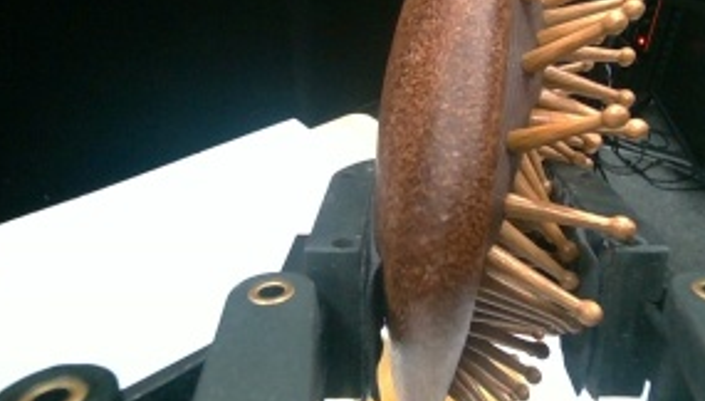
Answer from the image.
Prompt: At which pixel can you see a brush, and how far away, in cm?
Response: 448,142, 7 centimeters

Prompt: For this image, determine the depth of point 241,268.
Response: about 48 centimeters

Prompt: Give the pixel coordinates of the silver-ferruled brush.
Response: I can't spot any silver-ferruled brush.

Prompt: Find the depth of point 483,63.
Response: about 6 centimeters

